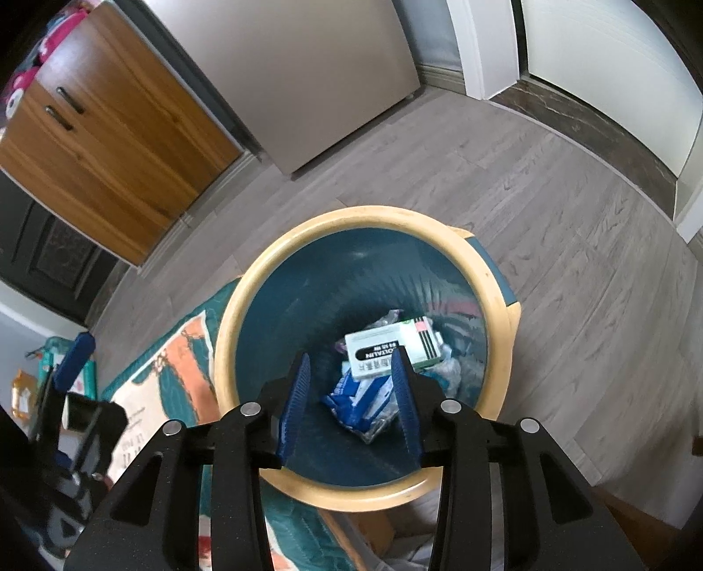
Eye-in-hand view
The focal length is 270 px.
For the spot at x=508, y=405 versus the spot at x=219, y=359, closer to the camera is the spot at x=219, y=359.
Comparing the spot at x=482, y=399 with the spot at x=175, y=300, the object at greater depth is the spot at x=175, y=300.
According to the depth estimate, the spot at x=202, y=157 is 71.9 cm from the camera.
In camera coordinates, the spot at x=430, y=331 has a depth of 38.2 cm.
